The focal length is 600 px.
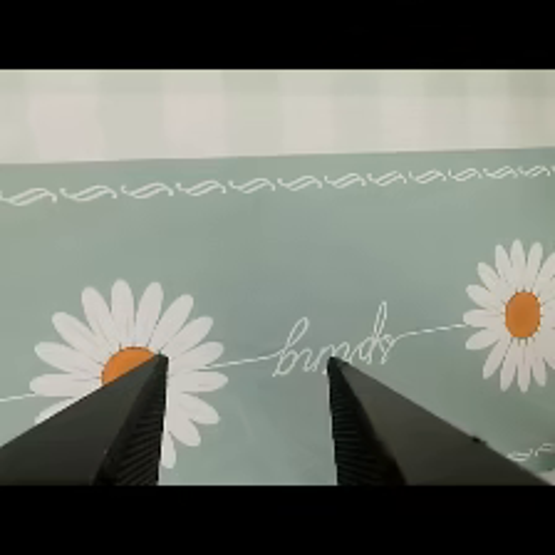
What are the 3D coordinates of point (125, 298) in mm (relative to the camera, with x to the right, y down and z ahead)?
(-81, 7, 361)

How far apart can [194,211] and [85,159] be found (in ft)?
0.236

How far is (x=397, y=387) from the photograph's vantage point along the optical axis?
17.09 inches

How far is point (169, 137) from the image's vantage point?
0.368 meters

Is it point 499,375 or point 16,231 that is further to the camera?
point 499,375

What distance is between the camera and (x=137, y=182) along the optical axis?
36.2 centimetres

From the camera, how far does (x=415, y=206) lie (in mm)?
435

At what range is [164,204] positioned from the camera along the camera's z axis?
1.209 feet

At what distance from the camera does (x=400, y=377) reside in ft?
1.425

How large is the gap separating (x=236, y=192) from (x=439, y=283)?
0.171 m

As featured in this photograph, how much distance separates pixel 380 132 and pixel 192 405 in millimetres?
229

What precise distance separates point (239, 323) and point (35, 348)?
12.5 centimetres

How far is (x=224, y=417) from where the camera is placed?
0.386 m

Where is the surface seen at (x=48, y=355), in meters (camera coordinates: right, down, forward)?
(-0.122, 0.040, 0.346)

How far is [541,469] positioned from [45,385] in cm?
39.2

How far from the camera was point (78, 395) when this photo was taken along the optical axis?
0.352m

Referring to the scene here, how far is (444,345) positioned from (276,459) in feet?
0.508

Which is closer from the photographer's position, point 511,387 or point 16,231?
point 16,231

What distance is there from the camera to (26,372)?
0.342 m

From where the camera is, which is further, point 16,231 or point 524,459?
point 524,459

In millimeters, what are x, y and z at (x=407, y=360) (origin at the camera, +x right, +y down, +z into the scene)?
(109, 54, 436)
